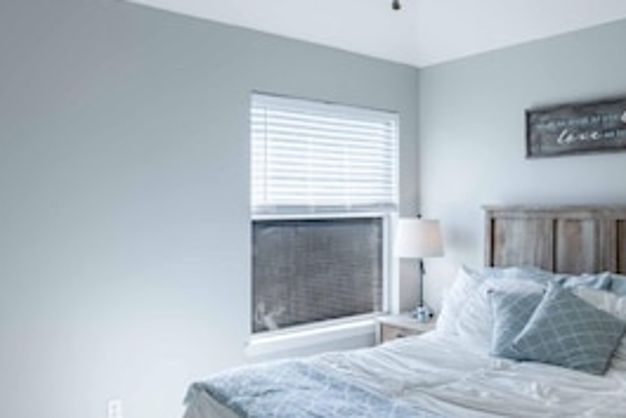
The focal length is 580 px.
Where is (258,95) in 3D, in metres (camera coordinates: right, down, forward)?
(-0.29, -0.70, 3.72)

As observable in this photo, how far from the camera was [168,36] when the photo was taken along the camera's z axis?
3.38 metres

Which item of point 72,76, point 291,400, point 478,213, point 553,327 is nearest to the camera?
point 291,400

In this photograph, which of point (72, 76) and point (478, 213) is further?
point (478, 213)

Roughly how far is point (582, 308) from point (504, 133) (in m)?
1.52

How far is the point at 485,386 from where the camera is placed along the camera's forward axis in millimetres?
2284

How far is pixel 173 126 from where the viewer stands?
341 cm

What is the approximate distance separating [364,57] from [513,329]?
7.36ft

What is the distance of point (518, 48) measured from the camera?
364 cm

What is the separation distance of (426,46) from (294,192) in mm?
1435

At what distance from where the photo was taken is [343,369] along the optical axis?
254cm

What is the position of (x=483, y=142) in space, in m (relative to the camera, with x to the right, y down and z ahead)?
(1.21, -0.46, 3.89)

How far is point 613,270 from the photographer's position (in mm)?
3017

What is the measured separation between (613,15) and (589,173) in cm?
91

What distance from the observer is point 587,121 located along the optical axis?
3199 millimetres

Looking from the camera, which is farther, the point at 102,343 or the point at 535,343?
the point at 102,343

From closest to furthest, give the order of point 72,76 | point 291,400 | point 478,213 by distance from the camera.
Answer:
point 291,400 → point 72,76 → point 478,213

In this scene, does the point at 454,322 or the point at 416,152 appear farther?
the point at 416,152

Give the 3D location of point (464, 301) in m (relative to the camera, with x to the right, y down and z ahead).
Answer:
(0.89, 0.53, 3.23)

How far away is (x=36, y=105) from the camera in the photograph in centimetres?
305

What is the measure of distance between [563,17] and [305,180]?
1.91 metres

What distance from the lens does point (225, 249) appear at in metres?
3.61

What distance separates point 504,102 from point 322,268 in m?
1.68
